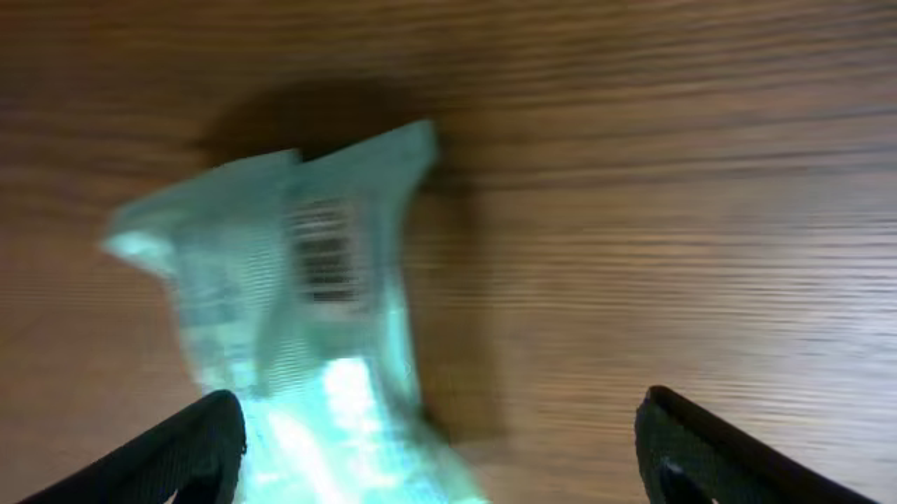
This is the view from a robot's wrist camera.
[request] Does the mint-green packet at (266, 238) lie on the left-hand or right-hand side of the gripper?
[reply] Left, judging by the image.
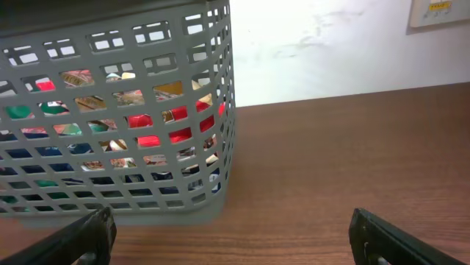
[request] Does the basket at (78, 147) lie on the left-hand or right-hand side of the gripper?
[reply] Left, judging by the image.
